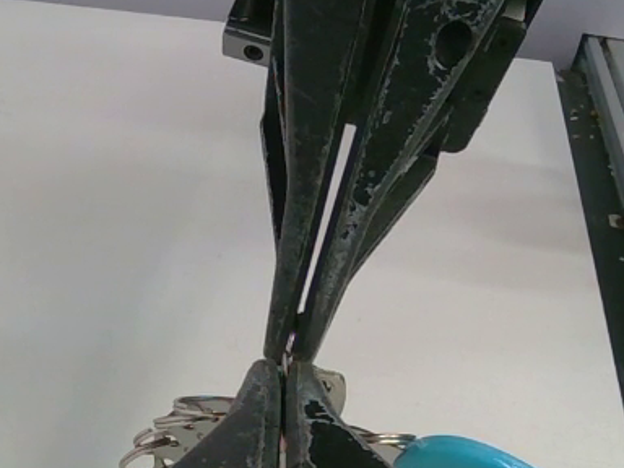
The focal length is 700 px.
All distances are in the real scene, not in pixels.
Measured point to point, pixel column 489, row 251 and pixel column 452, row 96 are 11 inches apart.
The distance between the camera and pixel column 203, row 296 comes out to 16 inches.
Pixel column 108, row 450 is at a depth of 12 inches.
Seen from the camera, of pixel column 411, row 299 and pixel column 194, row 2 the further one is pixel column 194, row 2.
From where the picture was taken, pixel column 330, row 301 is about 6 inches away.
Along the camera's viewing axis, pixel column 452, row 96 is 7 inches out.
